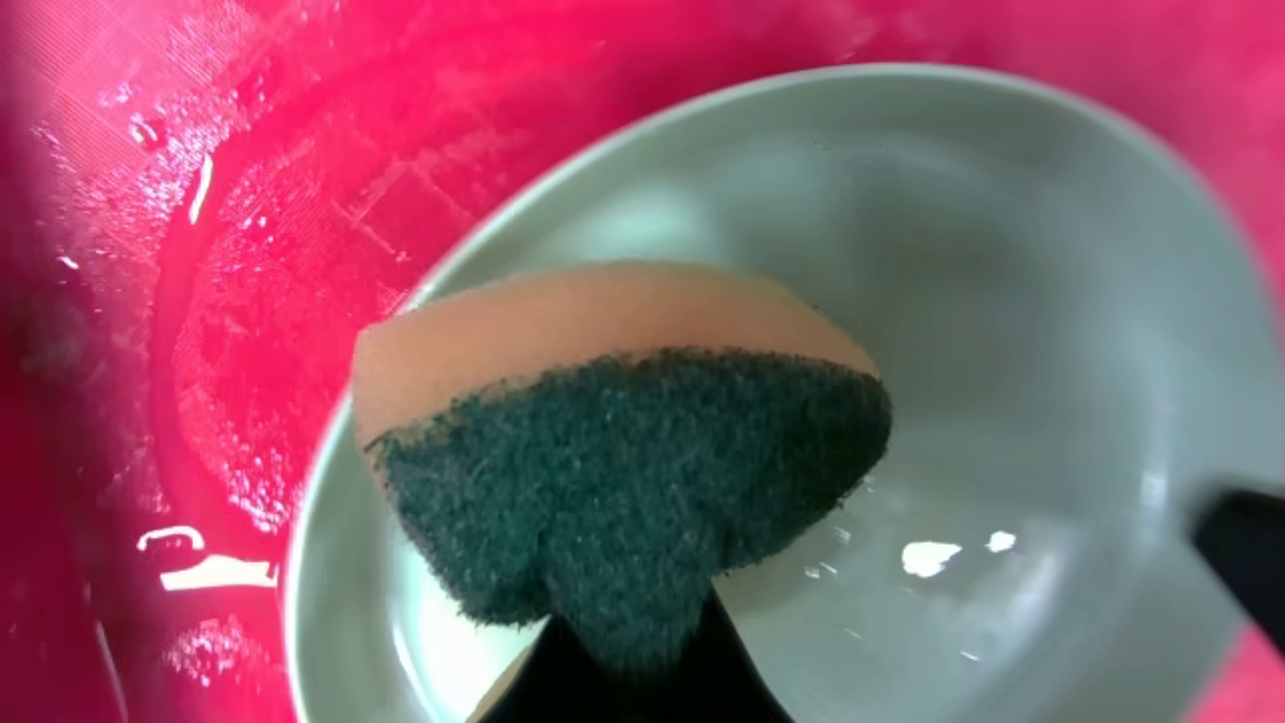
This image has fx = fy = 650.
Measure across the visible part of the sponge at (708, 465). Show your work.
Physical size ~ 5.6 cm
Edges: (448, 589), (880, 384)
Size in pixels = sqrt((880 - 448)**2 + (589 - 384)**2) = 478 px
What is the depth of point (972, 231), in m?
0.110
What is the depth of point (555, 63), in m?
0.101
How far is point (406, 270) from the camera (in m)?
0.105
